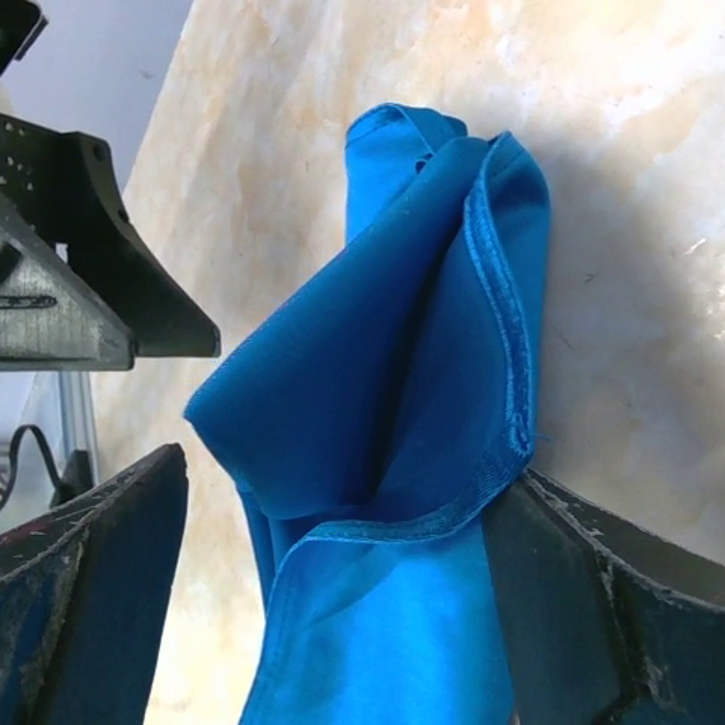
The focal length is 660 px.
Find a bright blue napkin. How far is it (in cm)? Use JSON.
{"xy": [360, 416], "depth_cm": 15.4}
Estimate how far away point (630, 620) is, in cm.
7.2
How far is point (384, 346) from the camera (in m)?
0.150
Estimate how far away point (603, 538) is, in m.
0.091
